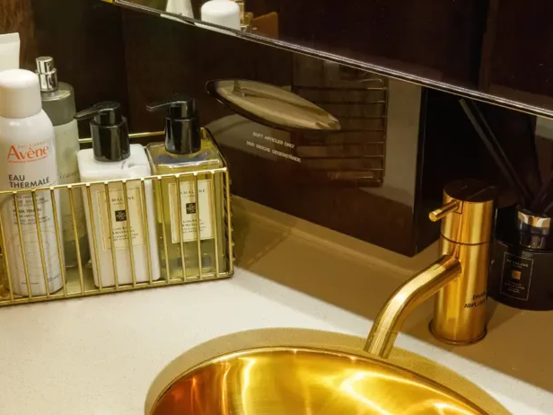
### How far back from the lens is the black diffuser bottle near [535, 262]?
Roughly 112.0 cm

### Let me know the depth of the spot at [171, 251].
Roughly 115.6 cm

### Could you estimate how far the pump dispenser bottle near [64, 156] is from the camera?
Roughly 112.4 cm

